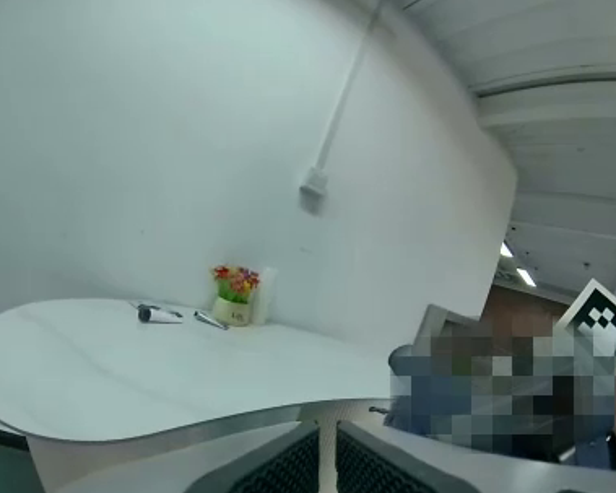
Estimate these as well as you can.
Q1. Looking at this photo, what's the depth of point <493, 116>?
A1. 141.5 centimeters

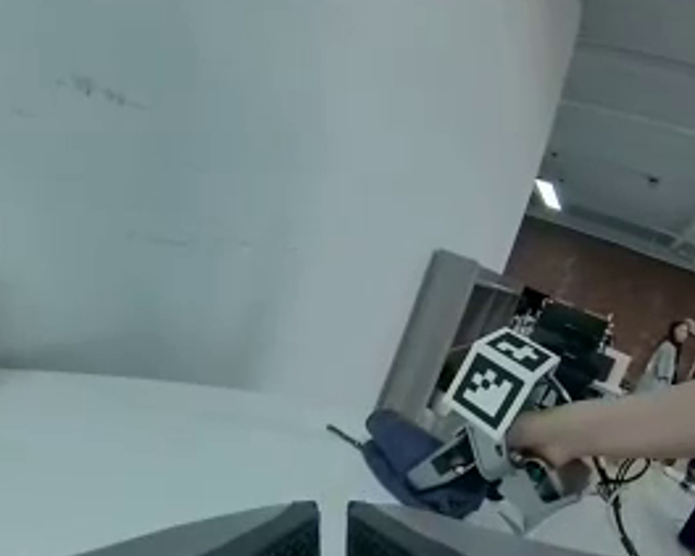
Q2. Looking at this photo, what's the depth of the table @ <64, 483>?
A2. 25.3 centimeters

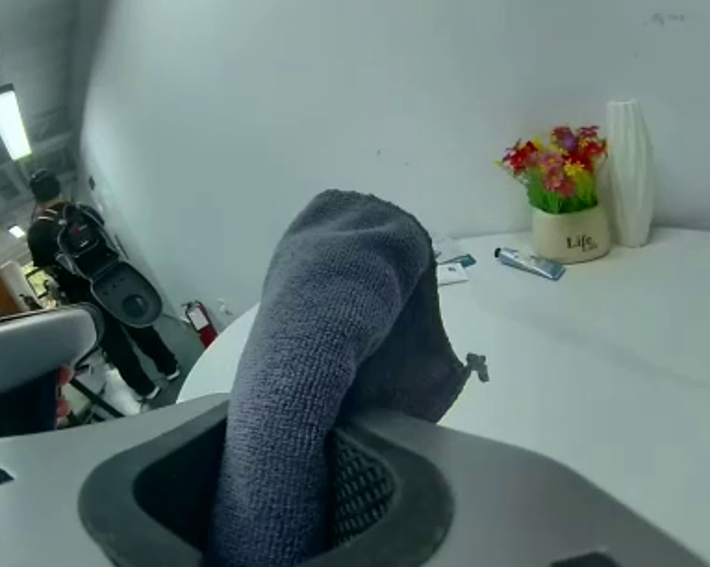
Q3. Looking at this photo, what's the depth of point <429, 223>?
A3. 63.4 centimeters

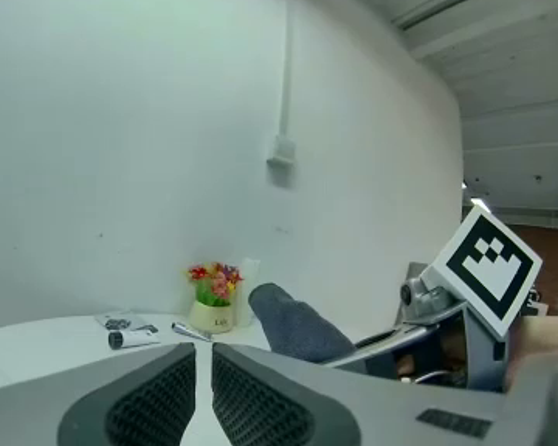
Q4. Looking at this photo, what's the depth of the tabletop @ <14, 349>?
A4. 21.9 centimeters

